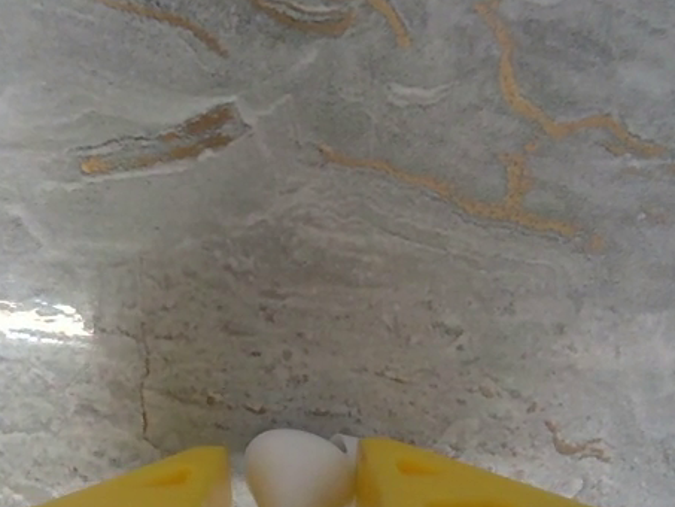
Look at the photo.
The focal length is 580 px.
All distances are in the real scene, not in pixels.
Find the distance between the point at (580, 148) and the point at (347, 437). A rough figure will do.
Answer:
6 cm.
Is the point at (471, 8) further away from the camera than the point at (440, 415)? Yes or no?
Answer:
No.
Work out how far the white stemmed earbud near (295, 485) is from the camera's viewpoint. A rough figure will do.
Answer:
9 cm.
